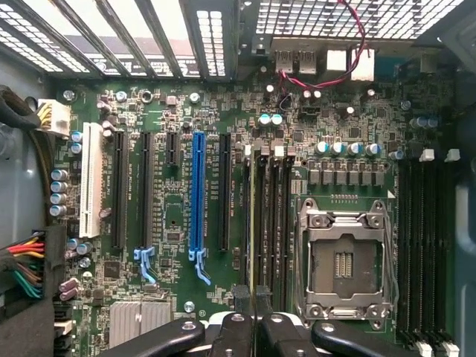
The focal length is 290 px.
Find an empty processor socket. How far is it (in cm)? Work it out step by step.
Position in the image: (345, 260)
Edges: (343, 212), (343, 318)
Size in the image = 318 − 212 = 106 px
Physical size ≈ 8.3 cm
Distance from the camera = focal length × physical size ÷ size in the image = 290 × 8.3 ÷ 106 = 22.7 cm
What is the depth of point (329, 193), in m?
0.233
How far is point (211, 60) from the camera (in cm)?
19.5
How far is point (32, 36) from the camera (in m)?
0.168
